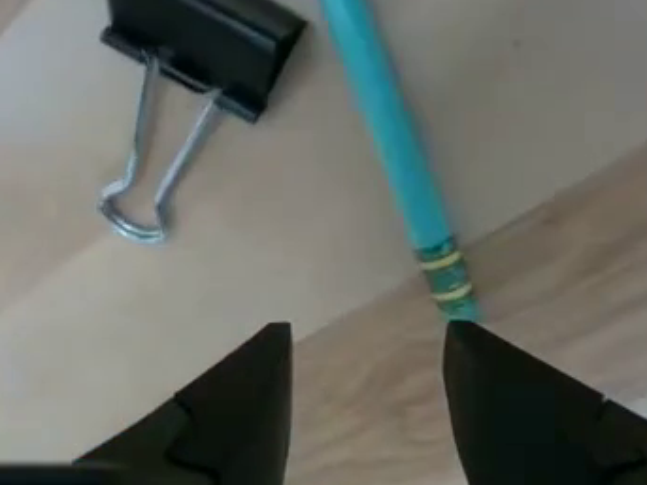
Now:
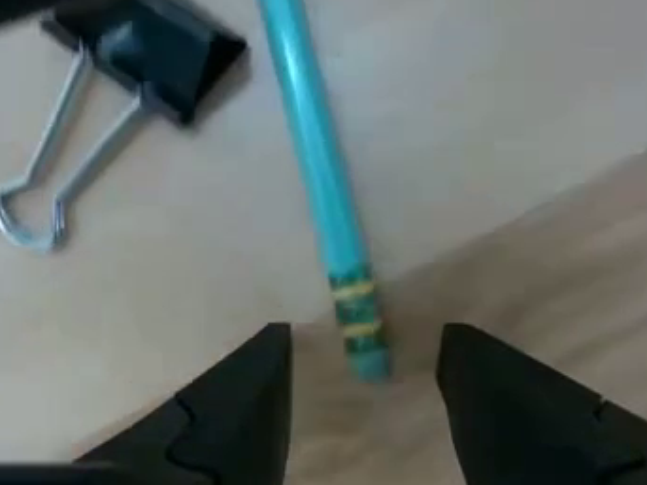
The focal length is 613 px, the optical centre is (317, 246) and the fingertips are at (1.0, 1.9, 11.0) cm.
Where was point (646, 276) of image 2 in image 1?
out of view
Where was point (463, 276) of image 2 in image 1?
[550, 227]
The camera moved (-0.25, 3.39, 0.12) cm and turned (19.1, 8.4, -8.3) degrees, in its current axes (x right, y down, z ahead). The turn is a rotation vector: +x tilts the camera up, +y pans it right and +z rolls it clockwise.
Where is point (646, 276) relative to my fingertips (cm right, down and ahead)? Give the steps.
Same point in image 1: out of view, so can't triangulate
Estimated depth: about 10.8 cm
Right of the camera = (x - centre x) * depth / focal length = (646 - 317) * 10.8 / 613 = 5.8 cm
Down from the camera = (y - centre y) * depth / focal length = (276 - 246) * 10.8 / 613 = 0.5 cm
Offset = (right, down, depth) - fingertips = (5.8, 0.5, 10.8) - (1.0, 1.9, 11.0) = (4.8, -1.4, -0.2) cm
Is that point where the fingertips would close? maybe
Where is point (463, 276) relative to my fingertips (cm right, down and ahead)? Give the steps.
Same point in image 1: (550, 227)
Lens distortion: small
With the camera's turn undone = (550, 227) rotated by (-19.1, -8.4, 8.3) degrees = (446, 462)
Shift in y = 462 - 276 = 186 px
Pixels from centre = 462 - 246 = 216 px
Depth = (focal length * move down - pixels from centre * move ahead) / shift = (613 * 3.39 - 216 * 0.12) / 186 = (2078.07 - 25.92) / 186 = 2052.15 / 186 = 11.0 cm
Right of the camera = (x - centre x) * depth / focal length = (463 - 317) * 11.0 / 613 = 2.6 cm
Down from the camera = (y - centre y) * depth / focal length = (276 - 246) * 11.0 / 613 = 0.5 cm
Offset = (right, down, depth) - fingertips = (2.6, 0.5, 11.0) - (1.0, 1.9, 11.0) = (1.6, -1.4, 0.0) cm
Is that point where the fingertips would close? maybe
